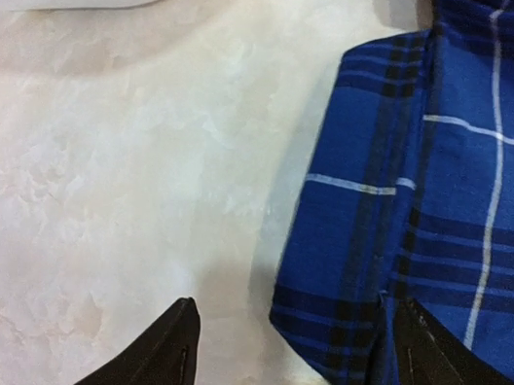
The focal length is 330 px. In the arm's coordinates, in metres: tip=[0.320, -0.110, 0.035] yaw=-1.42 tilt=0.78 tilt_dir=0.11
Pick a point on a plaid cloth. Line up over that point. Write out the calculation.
Plaid cloth: pixel (457, 189)
Going straight down, the gripper lands at: (293, 308)
Error right in the image ≈ 0.069 m
Error up in the image ≈ 0.045 m
Image right, in the arm's axes = (cos(yaw), sin(yaw)) = (cos(-1.42), sin(-1.42)) = (0.150, -0.989)
Image up, in the arm's axes = (-sin(yaw), cos(yaw)) = (0.989, 0.150)
Move = error right × image right + error up × image up = 0.069 × (0.150, -0.989) + 0.045 × (0.989, 0.150) = (0.055, -0.061) m
Goal = tip + move = (0.320, -0.110) + (0.055, -0.061) = (0.375, -0.171) m
Distance to move = √(0.055² + (-0.061)²) = 0.082 m
Lined up before the move (within 0.02 m)? 0.082 ≥ 0.02, so no
